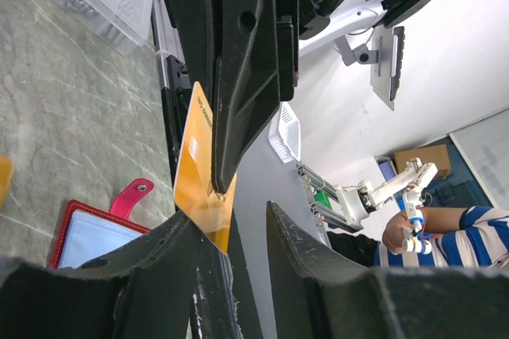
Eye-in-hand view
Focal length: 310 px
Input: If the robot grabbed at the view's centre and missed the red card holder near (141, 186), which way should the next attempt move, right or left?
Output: left
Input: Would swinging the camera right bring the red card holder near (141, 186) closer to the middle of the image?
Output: no
